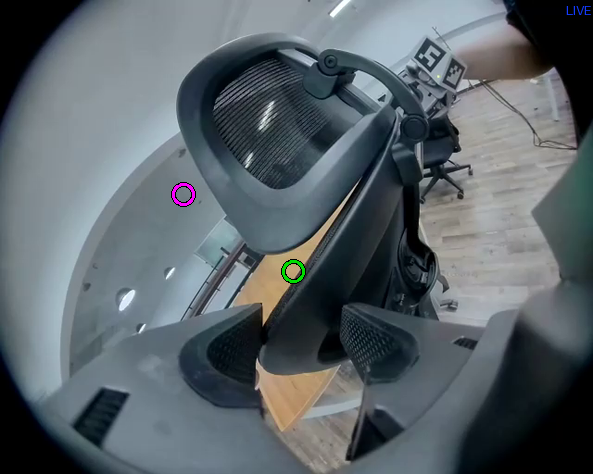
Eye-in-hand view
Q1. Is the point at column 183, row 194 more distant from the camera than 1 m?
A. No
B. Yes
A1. B.

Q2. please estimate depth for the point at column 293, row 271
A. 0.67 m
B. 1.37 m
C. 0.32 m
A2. A.

